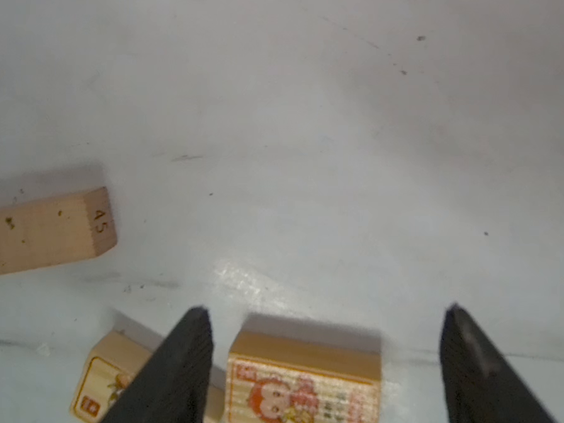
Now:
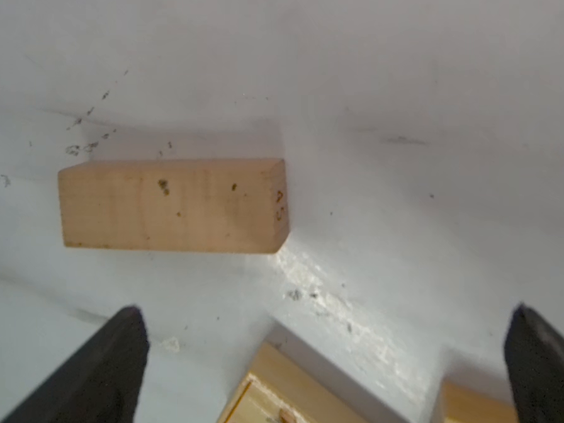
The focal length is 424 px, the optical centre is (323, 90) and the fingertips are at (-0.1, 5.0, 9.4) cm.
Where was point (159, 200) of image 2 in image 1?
[8, 233]
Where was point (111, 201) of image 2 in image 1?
out of view
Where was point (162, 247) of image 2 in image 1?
[14, 269]
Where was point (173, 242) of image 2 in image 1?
[22, 263]
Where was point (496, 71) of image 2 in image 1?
[237, 97]
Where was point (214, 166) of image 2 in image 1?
[49, 200]
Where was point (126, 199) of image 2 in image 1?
out of view
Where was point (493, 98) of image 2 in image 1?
[239, 117]
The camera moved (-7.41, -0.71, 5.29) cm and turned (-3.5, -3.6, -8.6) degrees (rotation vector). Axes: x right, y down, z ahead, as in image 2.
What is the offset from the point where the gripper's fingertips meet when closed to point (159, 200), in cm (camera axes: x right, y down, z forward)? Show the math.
Match in image 1: (8, 233)
Lens distortion: small
Without the rotation = (8, 233) rotated by (3.5, 3.6, 8.6) degrees = (37, 156)
Shift in x = 37 - 159 = -122 px
Pixels from centre = 37 - 323 = -286 px
Depth = (focal length × move right - pixels from centre × move ahead) / shift = (424 × (-7.41) - (-286) × 5.29) / (-122) = (-3141.84 - (-1512.94)) / (-122) = -1628.9 / (-122) = 13.4 cm
Right of the camera ≈ -5.2 cm
Down from the camera ≈ 3.2 cm
Offset = (right, down, depth) - fingertips = (-5.2, 3.2, 13.4) - (-0.1, 5.0, 9.4) = (-5.1, -1.8, 4.0) cm
Between the fingers? no
